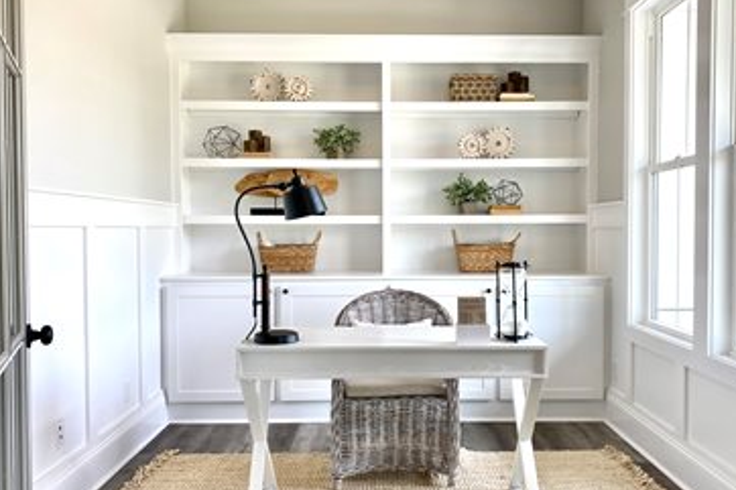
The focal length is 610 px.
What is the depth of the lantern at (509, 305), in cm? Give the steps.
Edges: (510, 261), (512, 340)
Actual span ≈ 33.5 cm
Apparent span = √((512 - 510)² + (340 - 261)²) = 79 px
Distance from the camera = focal length · actual span / apparent span = 610 · 33.5 / 79 = 258.7 cm
